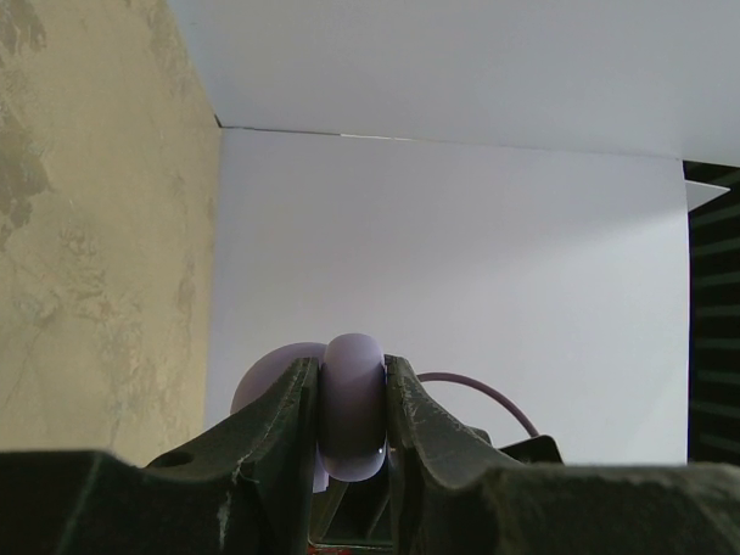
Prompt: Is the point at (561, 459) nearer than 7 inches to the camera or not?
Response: no

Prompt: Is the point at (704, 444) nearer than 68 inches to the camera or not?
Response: no

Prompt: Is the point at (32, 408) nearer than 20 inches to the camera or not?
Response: yes

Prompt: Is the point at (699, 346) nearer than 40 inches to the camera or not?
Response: no

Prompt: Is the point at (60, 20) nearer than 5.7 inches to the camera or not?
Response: no

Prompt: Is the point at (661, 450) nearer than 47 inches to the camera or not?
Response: yes

